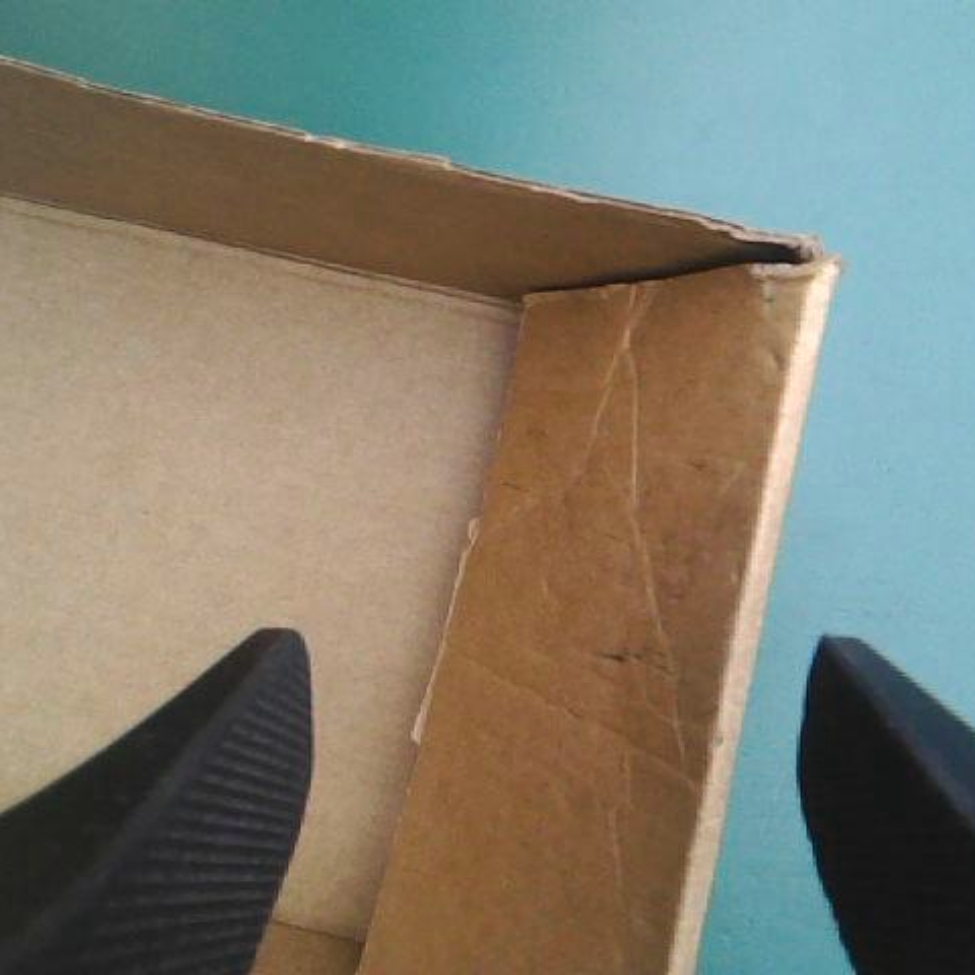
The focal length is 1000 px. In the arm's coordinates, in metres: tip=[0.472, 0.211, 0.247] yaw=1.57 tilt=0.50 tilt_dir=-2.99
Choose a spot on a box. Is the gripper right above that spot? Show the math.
Box: at (238, 376)
Spot straight below the gripper: (591, 632)
Error right in the image ≈ -0.096 m
Error up in the image ≈ 0.067 m
Image right, in the arm's axes = (cos(yaw), sin(yaw)) = (cos(1.57), sin(1.57)) = (0.001, 1.000)
Image up, in the arm's axes = (-sin(yaw), cos(yaw)) = (-1.000, 0.001)
Move = error right * image right + error up * image up = -0.096 * (0.001, 1.000) + 0.067 * (-1.000, 0.001) = (-0.067, -0.096) m
Goal = tip + move = (0.472, 0.211) + (-0.067, -0.096) = (0.405, 0.115) m
Length of the move = sqrt((-0.067)^2 + (-0.096)^2) = 0.117 m
Lined up (within 0.02 m)? 0.117 >= 0.02, so no
